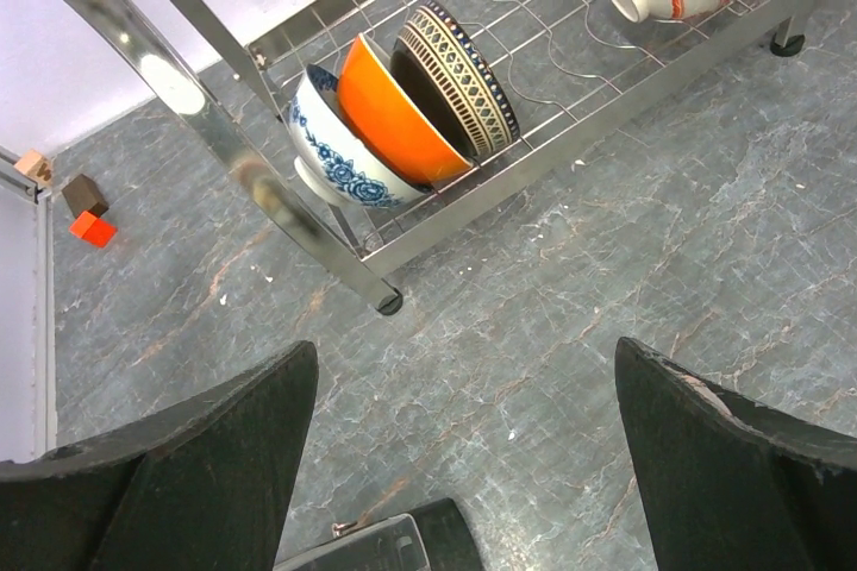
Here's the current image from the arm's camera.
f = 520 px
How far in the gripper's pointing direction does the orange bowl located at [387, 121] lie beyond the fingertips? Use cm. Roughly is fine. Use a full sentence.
Moving straight along its axis, the tool tip reaches the level of the orange bowl after 20 cm.
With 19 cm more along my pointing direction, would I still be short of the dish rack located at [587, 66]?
Yep.
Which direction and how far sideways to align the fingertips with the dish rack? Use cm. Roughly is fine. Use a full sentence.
Measured sideways from the fingers, the position of the dish rack is 11 cm to the right.
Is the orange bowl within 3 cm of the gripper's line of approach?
Nope.
